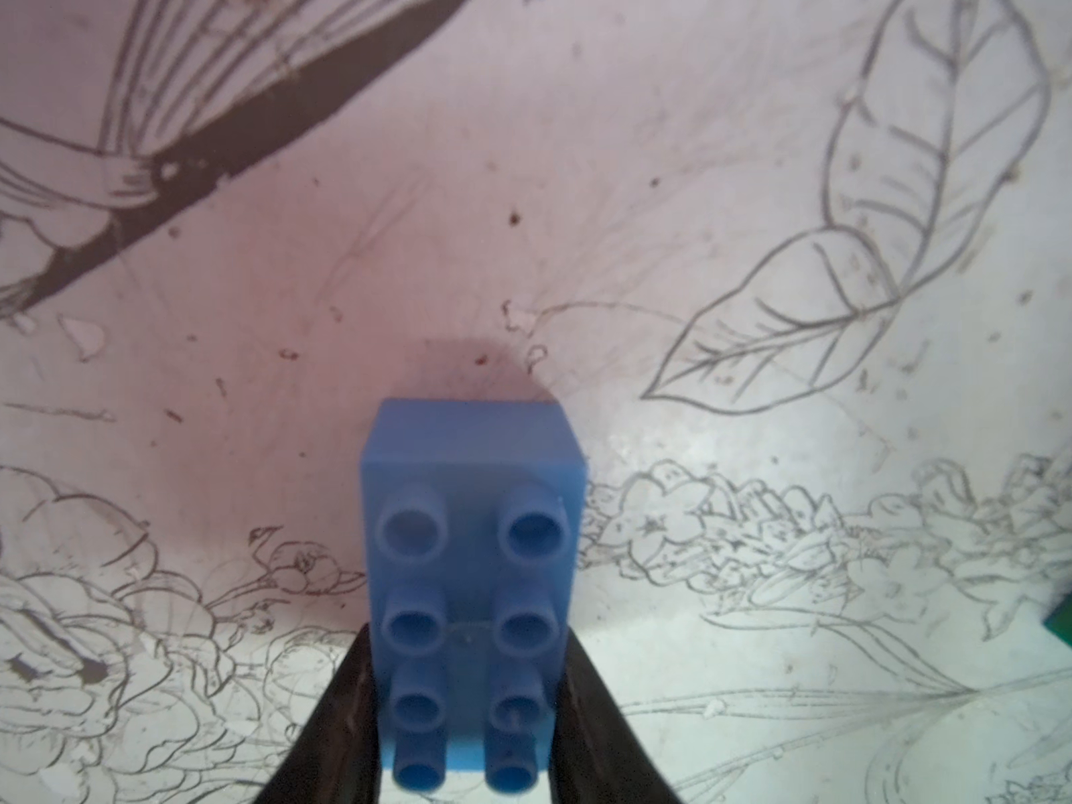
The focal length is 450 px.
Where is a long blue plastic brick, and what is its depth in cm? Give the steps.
Position in the image: (496, 612)
Endpoints: (369, 594), (569, 599)
Apparent size = sqrt((569 - 369)^2 + (599 - 594)^2) = 200 px
True size ≈ 3.1 cm
Depth = focal length * true size / apparent size = 450 * 3.1 / 200 = 7.0 cm
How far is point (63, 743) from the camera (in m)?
0.11
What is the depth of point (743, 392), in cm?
7.8
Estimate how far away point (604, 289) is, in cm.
7.2
